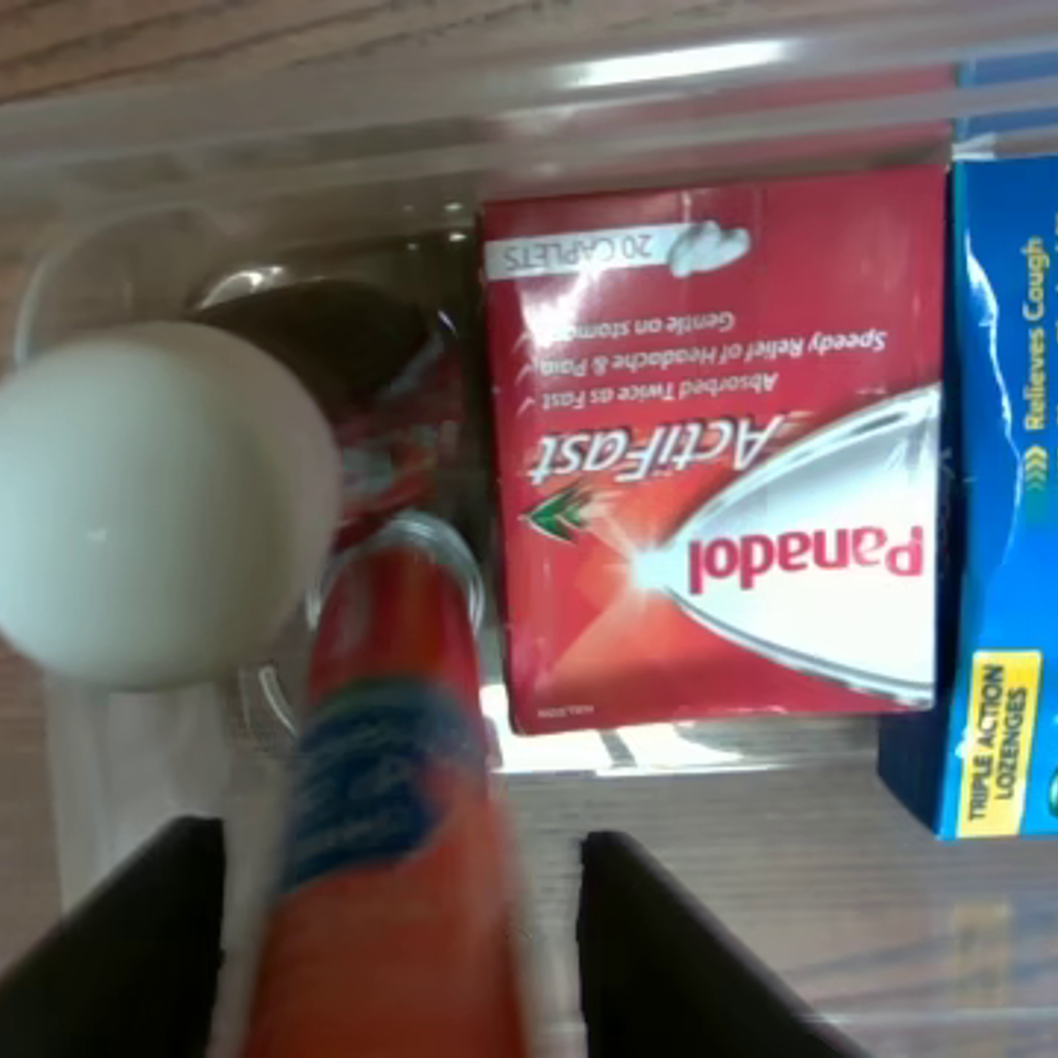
<question>Is the red box near (715, 312)'s width under 20 centimetres? Reply YES or NO.</question>
<answer>YES</answer>
